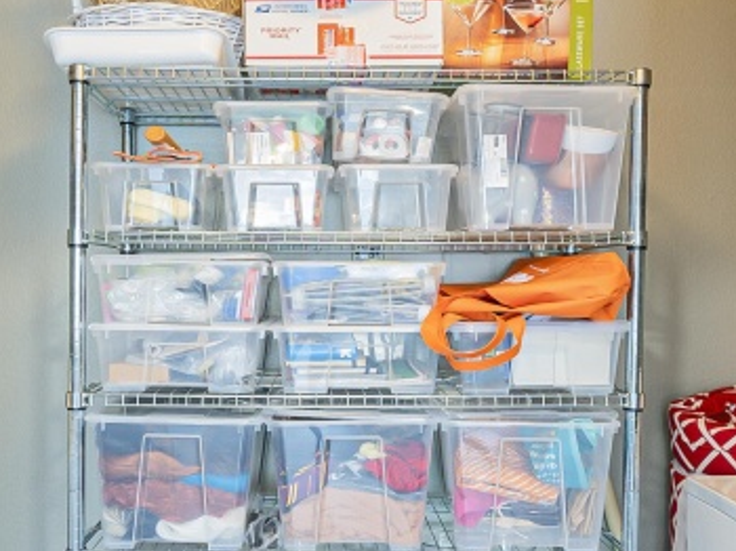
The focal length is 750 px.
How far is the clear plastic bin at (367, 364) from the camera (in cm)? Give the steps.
Edge pixels: (279, 359), (439, 360)
Physical size ≈ 29.5 cm
Size in pixels = √((439 − 279)² + (360 − 359)²) = 160 px
Distance from the camera = focal length × physical size / size in pixels = 750 × 29.5 / 160 = 138.3 cm
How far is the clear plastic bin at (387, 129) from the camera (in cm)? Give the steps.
Edge pixels: (327, 103), (447, 103)
Physical size ≈ 21.9 cm
Size in pixels = 447 − 327 = 120 px
Distance from the camera = focal length × physical size / size in pixels = 750 × 21.9 / 120 = 136.9 cm
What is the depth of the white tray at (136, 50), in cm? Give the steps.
Edge pixels: (47, 47), (229, 47)
Physical size ≈ 31.8 cm
Size in pixels = 229 − 47 = 182 px
Distance from the camera = focal length × physical size / size in pixels = 750 × 31.8 / 182 = 131.0 cm
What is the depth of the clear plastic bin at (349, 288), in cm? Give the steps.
Edge pixels: (277, 292), (438, 292)
Physical size ≈ 29.4 cm
Size in pixels = 438 − 277 = 161 px
Distance from the camera = focal length × physical size / size in pixels = 750 × 29.4 / 161 = 137.0 cm
